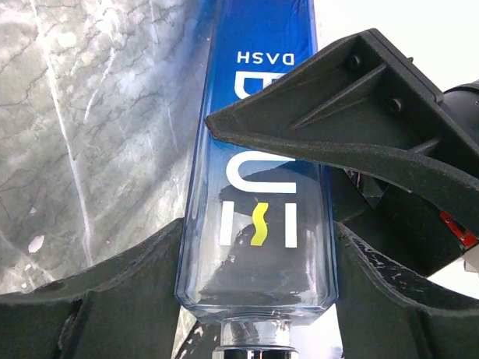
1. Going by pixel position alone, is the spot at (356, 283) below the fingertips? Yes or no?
yes
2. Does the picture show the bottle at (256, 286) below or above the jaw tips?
below
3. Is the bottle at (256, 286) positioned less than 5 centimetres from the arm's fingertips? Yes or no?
yes
